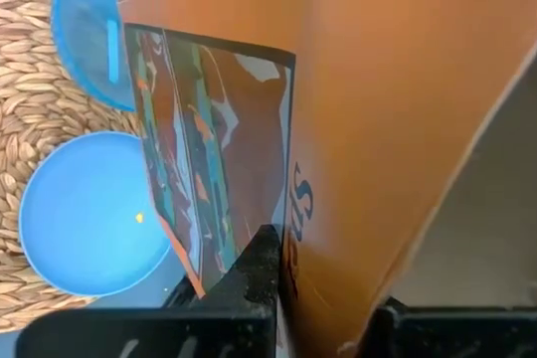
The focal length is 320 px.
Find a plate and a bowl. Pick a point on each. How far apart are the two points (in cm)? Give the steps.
Plate: pixel (90, 215), depth: about 38.5 cm
Bowl: pixel (86, 50), depth: about 36.8 cm
Difference across the image: about 19.2 cm
Depth difference = 38.5 - 36.8 = 1.7 cm
Total distance = sqrt(difference across the image^2 + depth difference^2) = sqrt(19.2^2 + 1.7^2) = 19.3 cm
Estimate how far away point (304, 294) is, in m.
0.07
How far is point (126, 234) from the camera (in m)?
0.42
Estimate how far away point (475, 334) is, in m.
0.04
